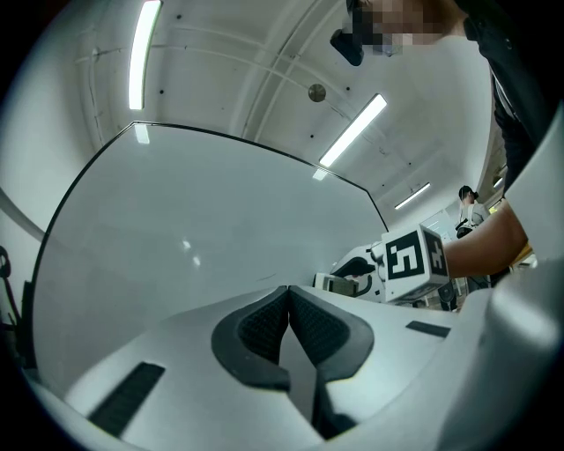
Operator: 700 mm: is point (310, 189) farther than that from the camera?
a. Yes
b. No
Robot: b.
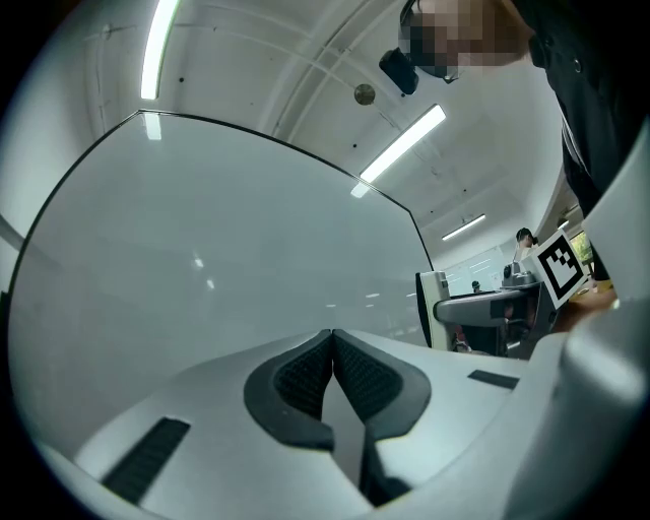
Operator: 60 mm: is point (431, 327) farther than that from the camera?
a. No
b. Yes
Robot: b.
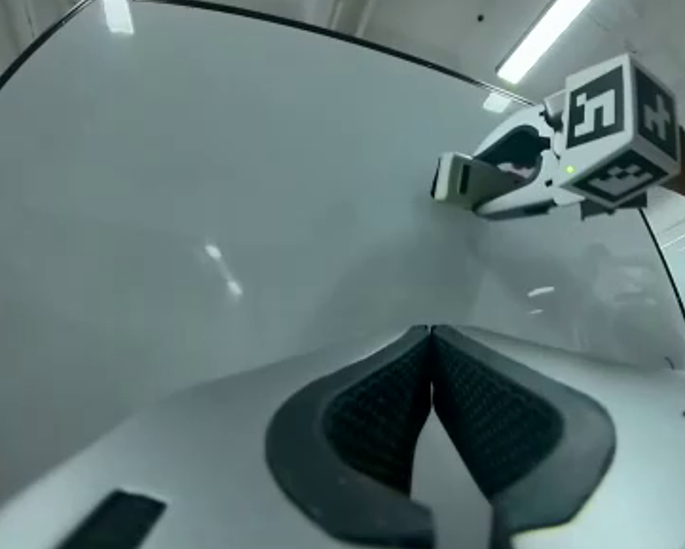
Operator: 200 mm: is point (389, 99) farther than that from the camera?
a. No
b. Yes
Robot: b.
